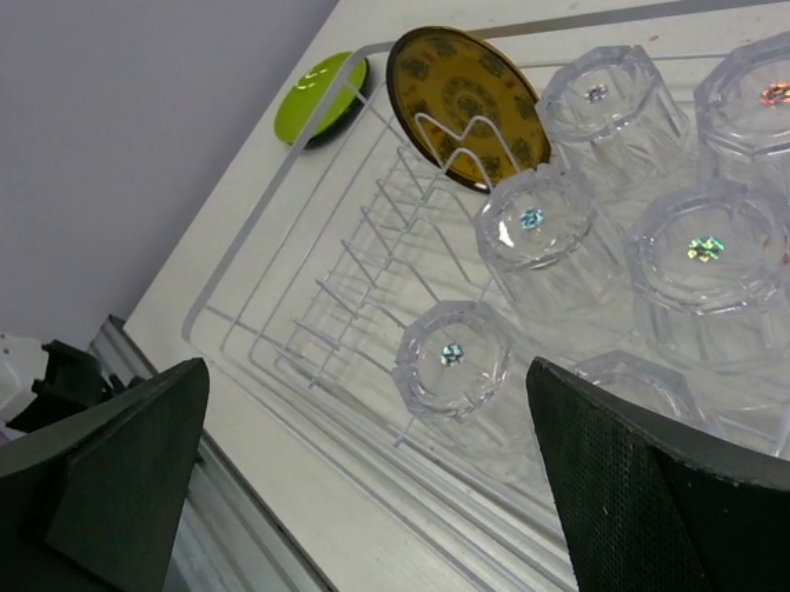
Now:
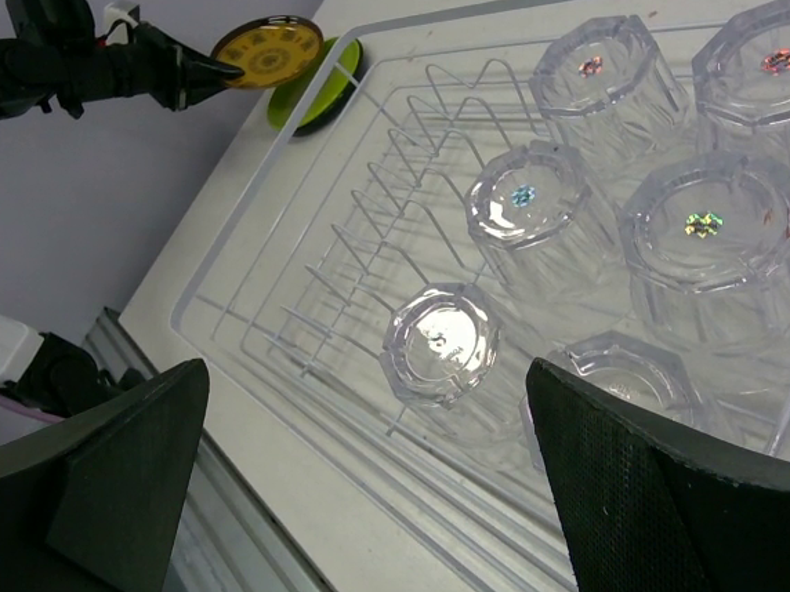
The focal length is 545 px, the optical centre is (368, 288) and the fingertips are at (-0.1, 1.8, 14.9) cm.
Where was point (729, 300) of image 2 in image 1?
[730, 320]
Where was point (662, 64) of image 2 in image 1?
[664, 91]
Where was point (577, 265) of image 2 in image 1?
[583, 284]
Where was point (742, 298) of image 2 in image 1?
[742, 319]
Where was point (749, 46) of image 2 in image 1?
[748, 78]
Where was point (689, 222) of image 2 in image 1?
[692, 247]
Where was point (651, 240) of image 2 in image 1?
[655, 263]
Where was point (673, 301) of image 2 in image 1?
[675, 320]
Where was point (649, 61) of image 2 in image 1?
[652, 89]
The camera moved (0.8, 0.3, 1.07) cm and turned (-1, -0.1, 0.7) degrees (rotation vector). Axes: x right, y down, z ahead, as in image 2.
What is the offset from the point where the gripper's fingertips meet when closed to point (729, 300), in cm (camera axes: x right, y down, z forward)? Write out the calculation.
Match in image 1: (730, 320)
Lens distortion: small
Without the rotation = (730, 320) rotated by (1, 0.1, -0.7) degrees = (731, 306)
Parallax in y = 306 - 300 = 6 px, too small to triangulate
Depth ~ 20.3 cm
Right of the camera ~ 13.6 cm
Down from the camera ~ 0.4 cm
From the fingertips = (right, down, depth) - fingertips = (13.6, 0.4, 20.3) - (-0.1, 1.8, 14.9) = (13.7, -1.4, 5.4) cm
Between the fingers? no
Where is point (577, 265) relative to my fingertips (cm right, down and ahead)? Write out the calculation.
Match in image 1: (583, 284)
Lens distortion: small
Without the rotation = (583, 284) rotated by (1, 0.1, -0.7) degrees = (584, 272)
Parallax in x = 584 - 577 = 7 px, too small to triangulate
Depth ~ 27.1 cm
Right of the camera = (x - centre x) * depth / focal length = (577 - 368) * 27.1 / 545 = 10.4 cm
Down from the camera = (y - centre y) * depth / focal length = (265 - 288) * 27.1 / 545 = -1.1 cm
From the fingertips = (right, down, depth) - fingertips = (10.4, -1.1, 27.1) - (-0.1, 1.8, 14.9) = (10.5, -2.9, 12.2) cm
Between the fingers? no
